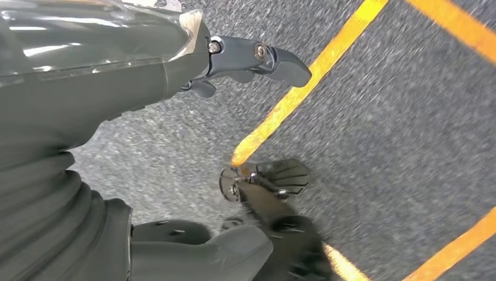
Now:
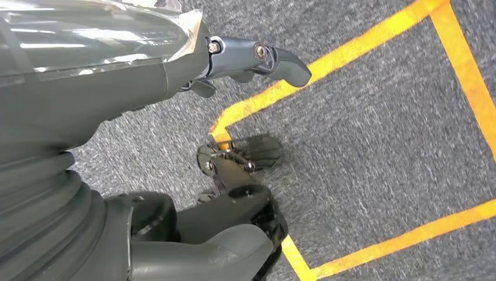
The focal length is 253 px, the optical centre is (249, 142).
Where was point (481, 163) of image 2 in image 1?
out of view
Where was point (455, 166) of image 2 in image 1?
out of view
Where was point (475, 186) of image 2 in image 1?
out of view
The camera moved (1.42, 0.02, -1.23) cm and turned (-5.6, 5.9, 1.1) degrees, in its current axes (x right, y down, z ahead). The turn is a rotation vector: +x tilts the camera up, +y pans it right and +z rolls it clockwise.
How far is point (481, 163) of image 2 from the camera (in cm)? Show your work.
Match in image 1: out of view, so can't triangulate
Depth by eye: about 33.4 cm
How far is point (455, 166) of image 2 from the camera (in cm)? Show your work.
Match in image 1: out of view, so can't triangulate
Depth by eye: about 33.7 cm
